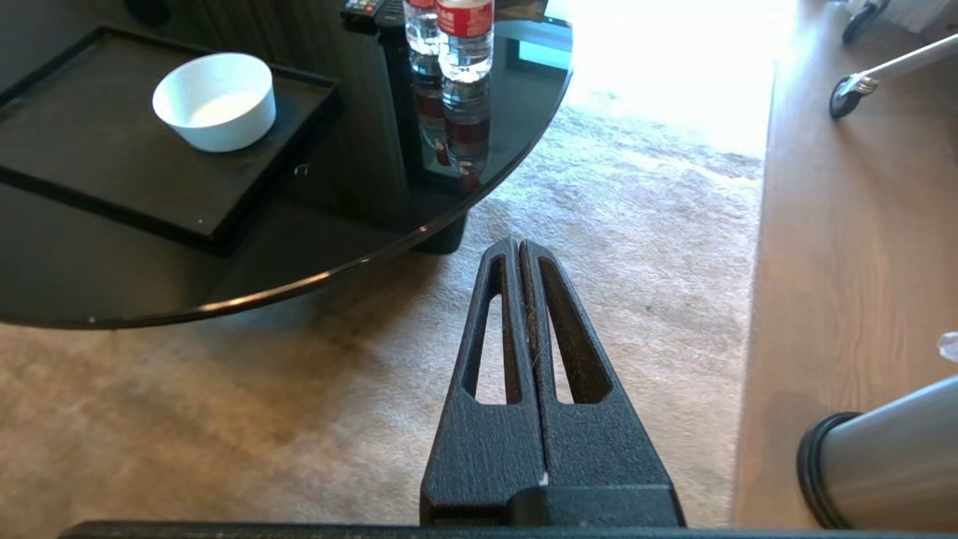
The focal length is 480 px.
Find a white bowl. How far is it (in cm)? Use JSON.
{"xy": [214, 102], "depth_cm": 54.7}
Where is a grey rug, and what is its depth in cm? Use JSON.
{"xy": [251, 416], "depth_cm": 79.8}
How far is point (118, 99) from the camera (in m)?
0.564
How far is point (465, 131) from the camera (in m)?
0.546
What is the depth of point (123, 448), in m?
0.772
